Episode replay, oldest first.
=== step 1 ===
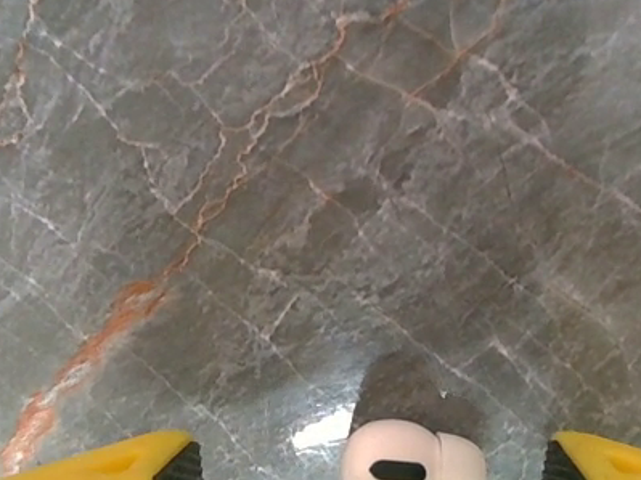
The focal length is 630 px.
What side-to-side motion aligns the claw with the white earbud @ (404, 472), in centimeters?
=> right 0.4 centimetres
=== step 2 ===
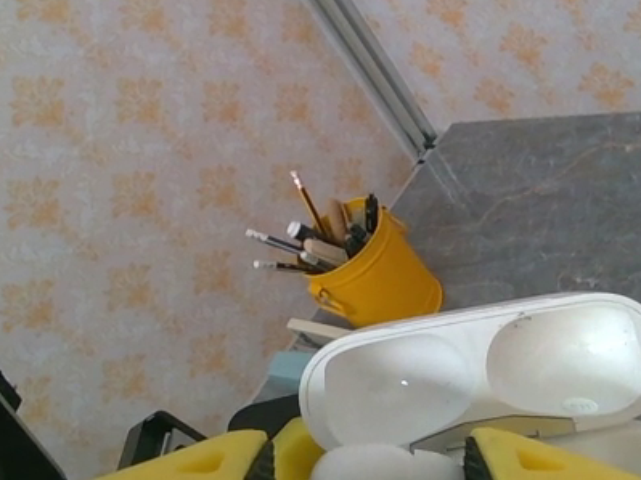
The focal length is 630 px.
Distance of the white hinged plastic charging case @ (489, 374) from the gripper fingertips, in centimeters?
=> about 2.4 centimetres
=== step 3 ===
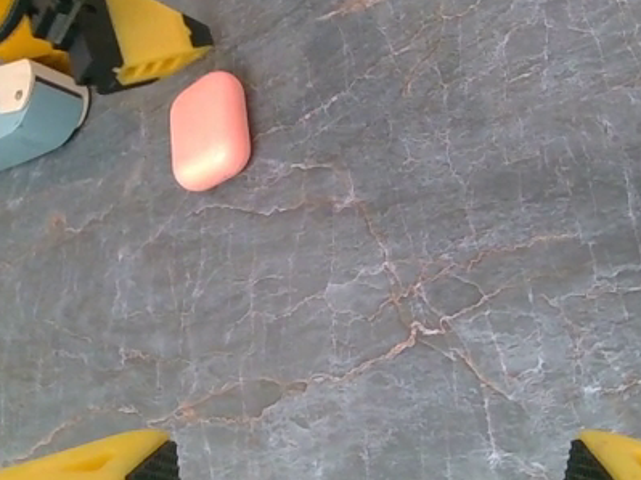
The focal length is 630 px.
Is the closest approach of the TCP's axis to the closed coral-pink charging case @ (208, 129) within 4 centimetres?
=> no
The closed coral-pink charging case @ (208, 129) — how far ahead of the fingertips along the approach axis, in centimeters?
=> about 23.1 centimetres
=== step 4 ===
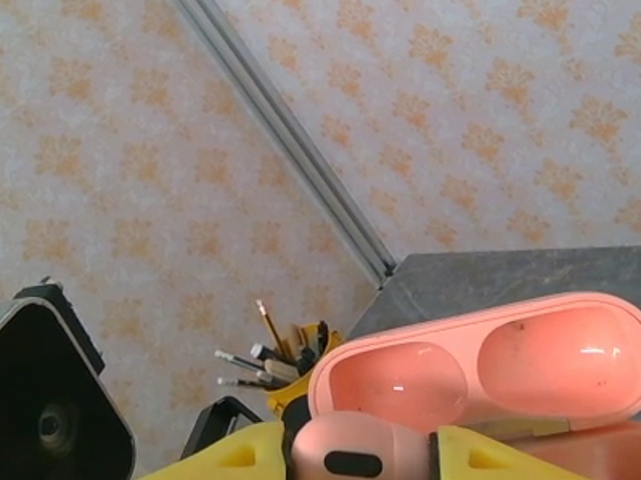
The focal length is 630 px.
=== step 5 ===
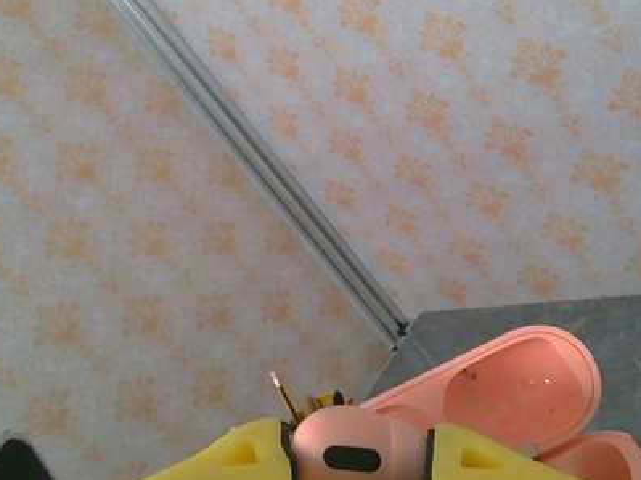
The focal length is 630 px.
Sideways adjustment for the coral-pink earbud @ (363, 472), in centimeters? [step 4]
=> left 0.1 centimetres
